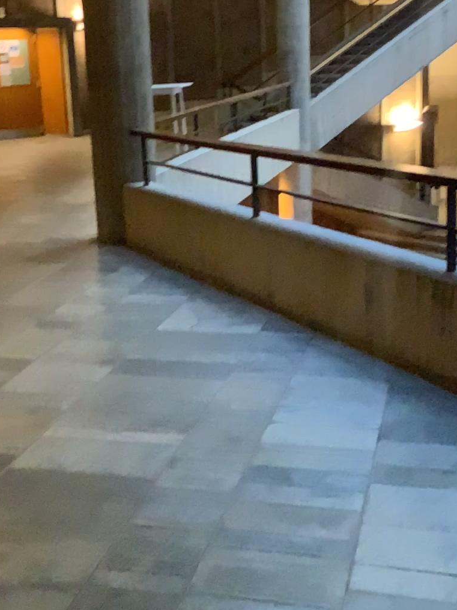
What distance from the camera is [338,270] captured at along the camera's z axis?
5.02 meters

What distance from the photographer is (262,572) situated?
2.91 m

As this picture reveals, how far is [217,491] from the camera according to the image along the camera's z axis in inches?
136

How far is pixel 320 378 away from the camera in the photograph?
14.9 feet

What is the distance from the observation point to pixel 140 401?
4348 millimetres

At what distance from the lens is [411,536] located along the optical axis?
121 inches

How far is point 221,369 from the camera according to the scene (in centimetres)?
473

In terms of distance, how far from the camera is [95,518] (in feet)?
10.7

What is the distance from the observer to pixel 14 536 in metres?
3.16
